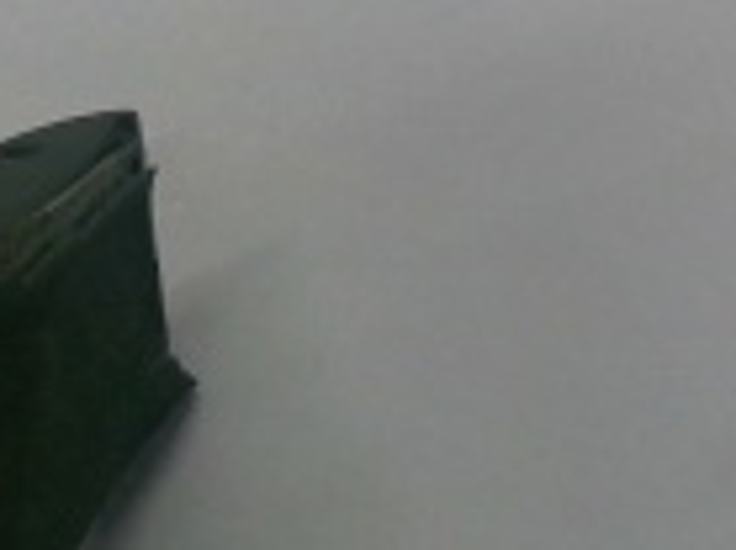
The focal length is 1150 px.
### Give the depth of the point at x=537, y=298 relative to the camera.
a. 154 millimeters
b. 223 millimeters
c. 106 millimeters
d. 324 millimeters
c

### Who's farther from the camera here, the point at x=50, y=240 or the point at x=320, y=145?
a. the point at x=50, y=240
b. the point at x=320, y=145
b

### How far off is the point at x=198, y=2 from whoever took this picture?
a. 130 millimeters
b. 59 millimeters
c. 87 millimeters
a

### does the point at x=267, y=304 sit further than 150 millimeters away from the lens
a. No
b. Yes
a

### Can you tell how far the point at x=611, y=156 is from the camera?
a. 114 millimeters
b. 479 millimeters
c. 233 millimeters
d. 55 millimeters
a

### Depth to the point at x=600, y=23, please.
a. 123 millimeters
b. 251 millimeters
a

